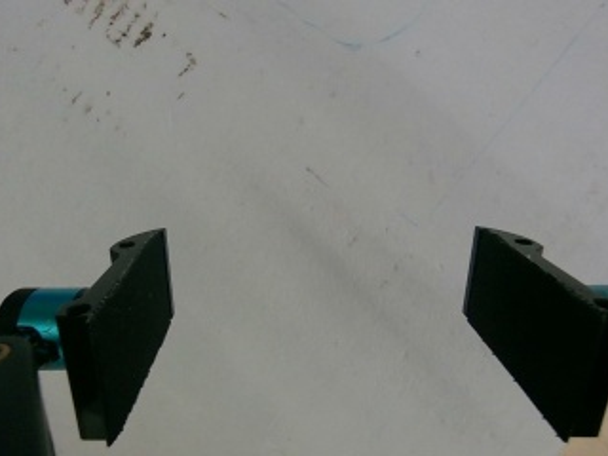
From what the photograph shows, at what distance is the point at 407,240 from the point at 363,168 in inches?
1.75

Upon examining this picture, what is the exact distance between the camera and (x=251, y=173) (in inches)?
8.92

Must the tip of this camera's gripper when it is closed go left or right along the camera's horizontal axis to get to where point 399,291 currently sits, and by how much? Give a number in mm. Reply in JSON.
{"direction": "right", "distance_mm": 49}

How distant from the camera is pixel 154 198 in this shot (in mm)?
229

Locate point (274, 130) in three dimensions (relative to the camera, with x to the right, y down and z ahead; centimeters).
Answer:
(-1.7, -5.4, 22.7)

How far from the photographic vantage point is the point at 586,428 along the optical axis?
0.075m

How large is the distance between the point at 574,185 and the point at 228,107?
18.5 centimetres

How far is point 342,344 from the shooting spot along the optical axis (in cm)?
21.9

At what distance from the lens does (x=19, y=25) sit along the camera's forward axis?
0.239 meters

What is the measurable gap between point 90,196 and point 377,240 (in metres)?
0.164

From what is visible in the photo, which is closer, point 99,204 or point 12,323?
point 12,323

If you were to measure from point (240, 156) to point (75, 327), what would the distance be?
6.81 inches

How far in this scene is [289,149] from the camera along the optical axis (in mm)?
226

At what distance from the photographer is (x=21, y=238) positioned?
23.2 centimetres

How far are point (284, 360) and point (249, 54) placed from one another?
170 mm

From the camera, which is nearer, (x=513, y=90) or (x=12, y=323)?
(x=12, y=323)

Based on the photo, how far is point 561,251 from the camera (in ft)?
0.709

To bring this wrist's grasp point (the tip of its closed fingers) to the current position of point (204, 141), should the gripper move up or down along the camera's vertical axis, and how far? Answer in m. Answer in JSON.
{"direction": "up", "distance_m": 0.055}

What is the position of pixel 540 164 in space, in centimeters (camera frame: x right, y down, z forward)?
(12.0, -3.3, 21.9)

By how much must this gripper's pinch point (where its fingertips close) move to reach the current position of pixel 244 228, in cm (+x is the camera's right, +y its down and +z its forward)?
(-3.4, -0.6, 11.2)

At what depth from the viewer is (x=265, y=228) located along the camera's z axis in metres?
0.225

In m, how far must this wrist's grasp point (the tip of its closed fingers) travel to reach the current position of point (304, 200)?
0.114

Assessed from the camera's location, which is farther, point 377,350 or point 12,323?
point 377,350

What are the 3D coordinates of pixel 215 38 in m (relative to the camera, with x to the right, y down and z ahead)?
(-0.051, -0.108, 0.232)

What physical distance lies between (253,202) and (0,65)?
0.180 metres
